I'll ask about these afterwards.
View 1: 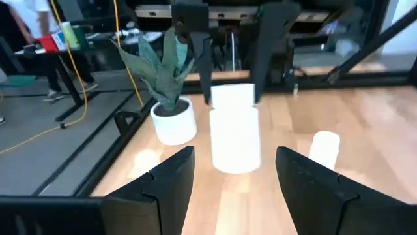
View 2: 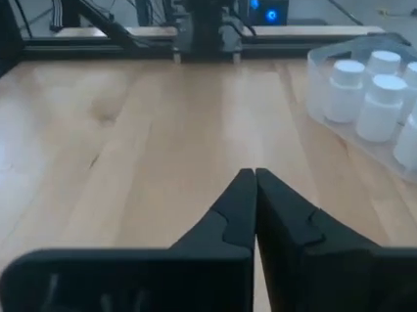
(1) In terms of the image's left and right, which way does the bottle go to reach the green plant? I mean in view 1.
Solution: Left
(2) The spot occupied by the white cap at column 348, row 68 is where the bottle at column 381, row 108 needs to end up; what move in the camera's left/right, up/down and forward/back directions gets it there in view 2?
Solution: 0.025 m to the left, 0.049 m up, 0.026 m forward
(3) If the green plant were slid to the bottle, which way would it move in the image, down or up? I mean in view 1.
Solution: Down
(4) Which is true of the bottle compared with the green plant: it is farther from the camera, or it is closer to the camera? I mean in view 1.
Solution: Closer
